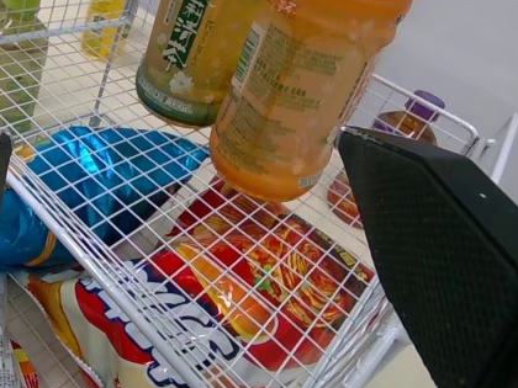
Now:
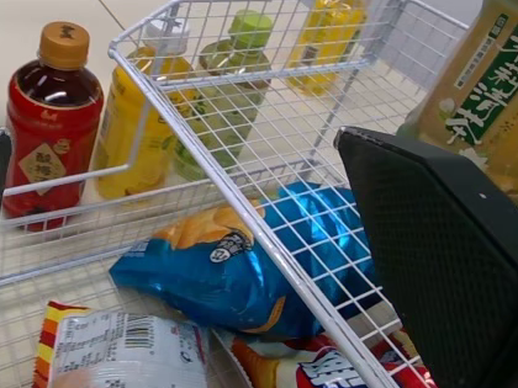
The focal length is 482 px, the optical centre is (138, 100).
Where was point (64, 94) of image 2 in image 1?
out of view
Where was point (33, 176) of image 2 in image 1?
out of view
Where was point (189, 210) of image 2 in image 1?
out of view
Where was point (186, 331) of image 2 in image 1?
out of view
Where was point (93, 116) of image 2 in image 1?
out of view
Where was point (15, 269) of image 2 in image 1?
out of view
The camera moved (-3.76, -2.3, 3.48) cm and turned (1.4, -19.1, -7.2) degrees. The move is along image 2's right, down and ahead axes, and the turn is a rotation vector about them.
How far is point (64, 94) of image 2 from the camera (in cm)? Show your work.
In image 1: out of view, so can't triangulate
Estimated depth ≈ 30.1 cm
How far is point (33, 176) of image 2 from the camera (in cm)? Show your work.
In image 1: out of view, so can't triangulate
Estimated depth ≈ 32.4 cm
